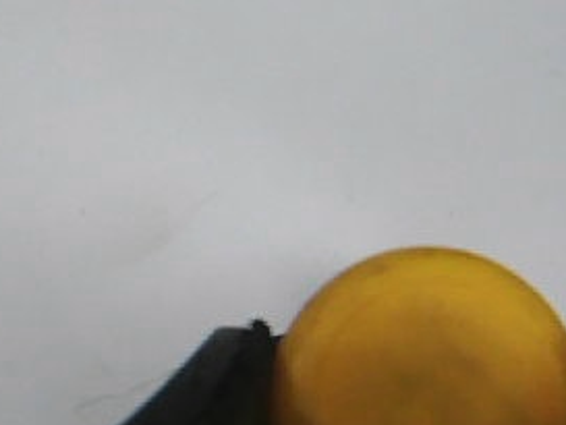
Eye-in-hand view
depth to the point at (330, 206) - 19.8 cm
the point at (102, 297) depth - 19.4 cm
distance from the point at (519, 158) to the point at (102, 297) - 8.4 cm
